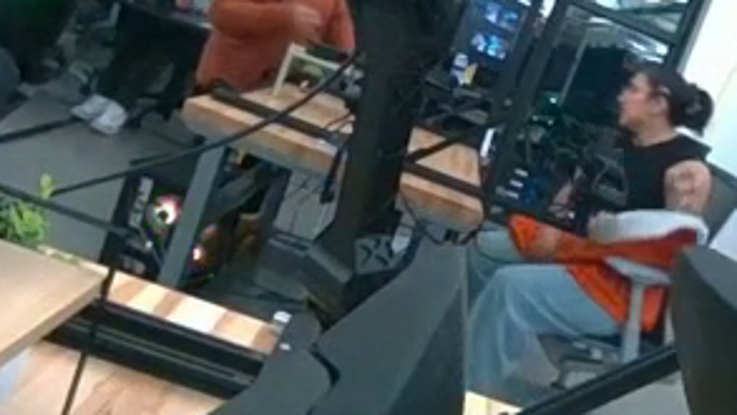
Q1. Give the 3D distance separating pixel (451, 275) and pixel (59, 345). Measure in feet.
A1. 2.4 ft

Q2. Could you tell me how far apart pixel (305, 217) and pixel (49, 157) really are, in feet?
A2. 4.1 ft

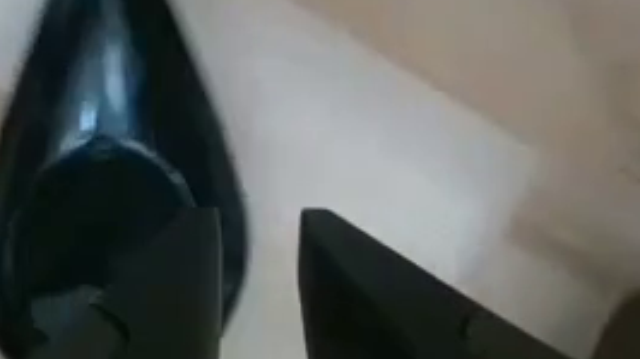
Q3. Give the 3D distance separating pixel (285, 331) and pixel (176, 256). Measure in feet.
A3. 0.3 ft

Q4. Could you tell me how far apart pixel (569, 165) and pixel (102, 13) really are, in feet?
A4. 0.4 ft

